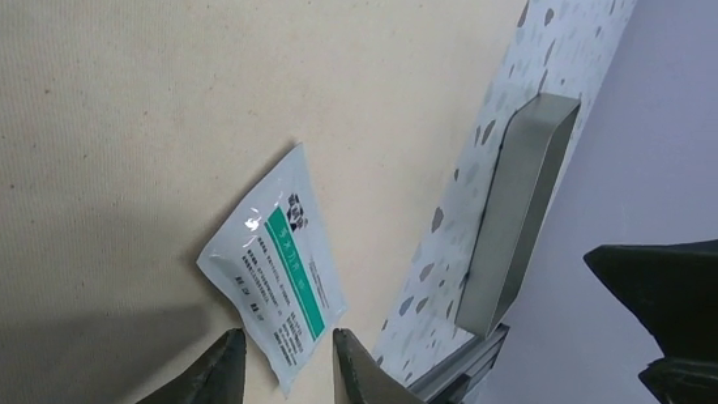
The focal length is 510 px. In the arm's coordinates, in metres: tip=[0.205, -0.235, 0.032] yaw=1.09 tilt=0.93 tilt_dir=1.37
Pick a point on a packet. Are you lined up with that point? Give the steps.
Packet: at (266, 258)
Where the gripper would land if lowered vertically: (240, 308)
Gap right in the image: about 0.013 m
Gap up in the image: about 0.012 m
Image right, in the arm's axes = (cos(yaw), sin(yaw)) = (cos(1.09), sin(1.09)) = (0.462, 0.887)
Image up, in the arm's axes = (-sin(yaw), cos(yaw)) = (-0.887, 0.462)
Move = gap right * image right + gap up * image up = 0.013 * (0.462, 0.887) + 0.012 * (-0.887, 0.462) = (-0.005, 0.017) m
New position = tip + move = (0.205, -0.235) + (-0.005, 0.017) = (0.200, -0.218) m
Distance to move = sqrt((-0.005)^2 + 0.017^2) = 0.018 m
Lined up (within 0.02 m)? 0.018 < 0.02, so yes
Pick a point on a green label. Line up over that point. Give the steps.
Green label: at (276, 225)
Where the gripper would land if lowered vertically: (240, 308)
Gap right in the image: about 0.018 m
Gap up in the image: about 0.022 m
Image right, in the arm's axes = (cos(yaw), sin(yaw)) = (cos(1.09), sin(1.09)) = (0.462, 0.887)
Image up, in the arm's axes = (-sin(yaw), cos(yaw)) = (-0.887, 0.462)
Move = gap right * image right + gap up * image up = 0.018 * (0.462, 0.887) + 0.022 * (-0.887, 0.462) = (-0.011, 0.026) m
New position = tip + move = (0.205, -0.235) + (-0.011, 0.026) = (0.194, -0.209) m
Distance to move = sqrt((-0.011)^2 + 0.026^2) = 0.028 m
Lined up before the move (within 0.02 m)? 0.028 >= 0.02, so no
